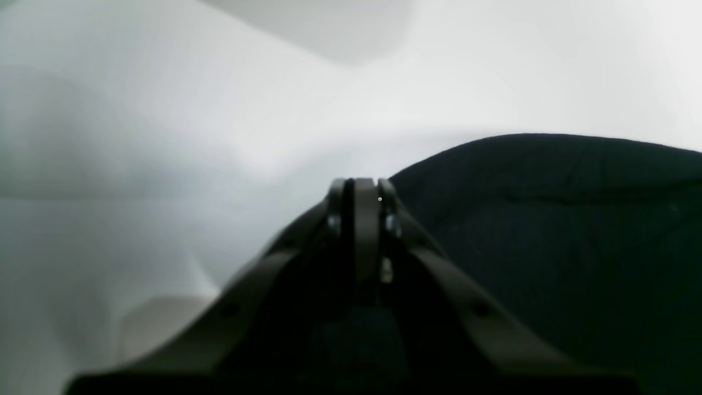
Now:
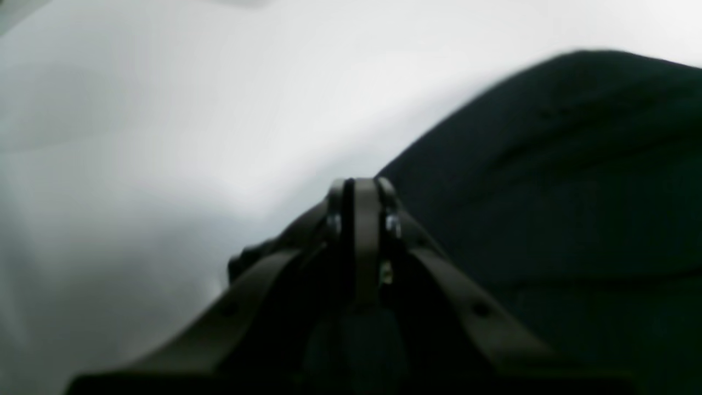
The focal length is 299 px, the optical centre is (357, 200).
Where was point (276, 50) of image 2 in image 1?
[358, 135]
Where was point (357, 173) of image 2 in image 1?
hidden
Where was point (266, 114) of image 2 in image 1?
hidden
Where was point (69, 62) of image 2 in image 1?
[84, 85]
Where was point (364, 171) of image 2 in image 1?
hidden
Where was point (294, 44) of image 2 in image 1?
[382, 132]
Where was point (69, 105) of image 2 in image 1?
[75, 143]
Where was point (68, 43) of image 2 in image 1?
[85, 58]
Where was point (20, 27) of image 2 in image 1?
[19, 17]
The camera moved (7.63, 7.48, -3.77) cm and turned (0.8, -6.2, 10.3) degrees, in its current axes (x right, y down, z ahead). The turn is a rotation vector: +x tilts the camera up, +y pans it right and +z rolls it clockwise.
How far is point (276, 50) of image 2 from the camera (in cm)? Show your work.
Same point in image 1: (358, 135)
Lens distortion: small
With the camera's turn undone = (358, 135) rotated by (-0.8, 6.2, -10.3) degrees = (379, 137)
Shift in x = 379 - 276 = 103 px
Pixels from centre = 379 - 357 = 22 px
Depth = (focal length * move right - pixels from centre * move ahead) / shift = (299 * 7.63 - 22 * (-3.77)) / 103 = (2281.37 - (-82.94)) / 103 = 2364.31 / 103 = 23.0 cm
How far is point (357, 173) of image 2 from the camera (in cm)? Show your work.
Same point in image 1: hidden, so can't triangulate
Depth by eye ≈ 21.4 cm
